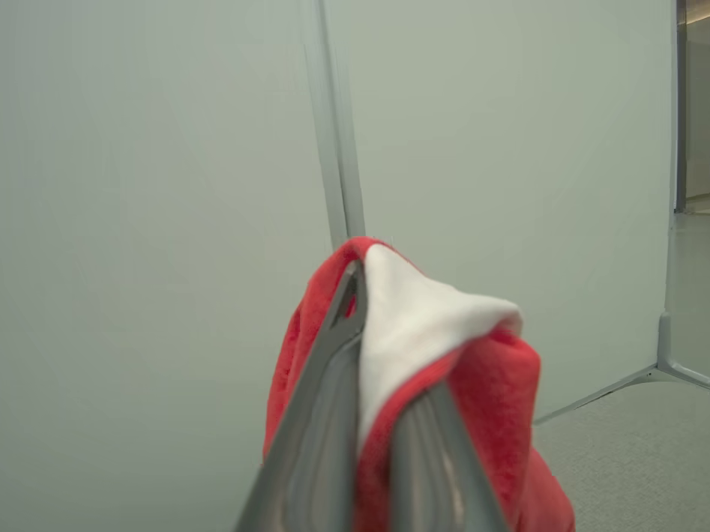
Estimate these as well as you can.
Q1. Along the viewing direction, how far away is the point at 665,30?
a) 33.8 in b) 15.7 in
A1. a

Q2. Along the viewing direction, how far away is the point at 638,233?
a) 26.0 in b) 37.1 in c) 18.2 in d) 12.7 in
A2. b

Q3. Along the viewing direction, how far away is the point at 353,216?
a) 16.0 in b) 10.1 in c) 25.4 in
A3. c

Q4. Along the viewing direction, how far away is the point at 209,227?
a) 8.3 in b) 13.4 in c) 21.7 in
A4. c

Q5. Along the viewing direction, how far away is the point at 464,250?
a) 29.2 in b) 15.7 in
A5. a

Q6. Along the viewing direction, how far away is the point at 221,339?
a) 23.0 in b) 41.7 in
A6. a

